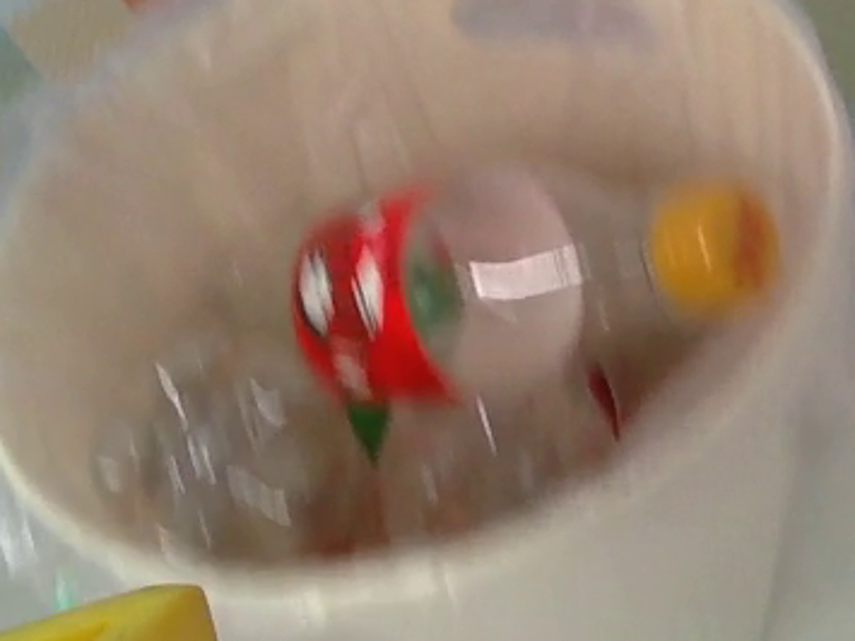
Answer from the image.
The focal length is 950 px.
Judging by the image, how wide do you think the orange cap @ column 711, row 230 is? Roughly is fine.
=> 31 mm
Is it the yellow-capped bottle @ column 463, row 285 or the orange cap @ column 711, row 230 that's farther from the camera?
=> The yellow-capped bottle
